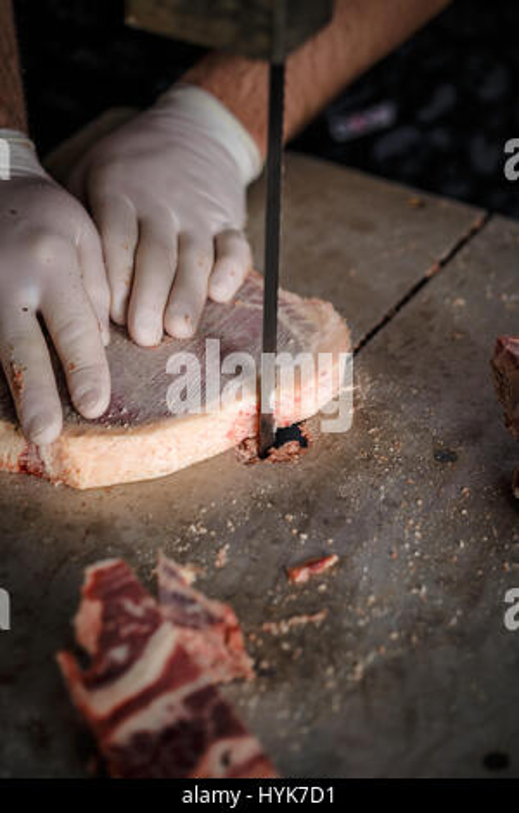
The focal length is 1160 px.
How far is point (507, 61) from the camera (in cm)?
107.1
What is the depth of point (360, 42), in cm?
94.9
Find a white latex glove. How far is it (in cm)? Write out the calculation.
Position in the image: (170, 210)
Edge pixels: (153, 345), (184, 85)
Apparent span = sqrt((184 - 153)**2 + (345 - 85)**2) = 262 px
Actual span ~ 16.9 cm
Depth = focal length * actual span / apparent span = 1160 * 16.9 / 262 = 74.8 cm
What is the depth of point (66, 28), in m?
0.90
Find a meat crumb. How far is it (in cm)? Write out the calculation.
Position in the image: (312, 568)
Edge pixels: (289, 578), (338, 557)
Apparent span = sqrt((338 - 289)**2 + (578 - 557)**2) = 53 px
Actual span ~ 2.8 cm
Depth = focal length * actual span / apparent span = 1160 * 2.8 / 53 = 61.3 cm
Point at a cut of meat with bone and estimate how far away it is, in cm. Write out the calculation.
Position in the image: (151, 689)
Edge pixels: (83, 585), (215, 777)
Apparent span = sqrt((215 - 83)**2 + (777 - 585)**2) = 233 px
Actual span ~ 10.8 cm
Depth = focal length * actual span / apparent span = 1160 * 10.8 / 233 = 53.8 cm
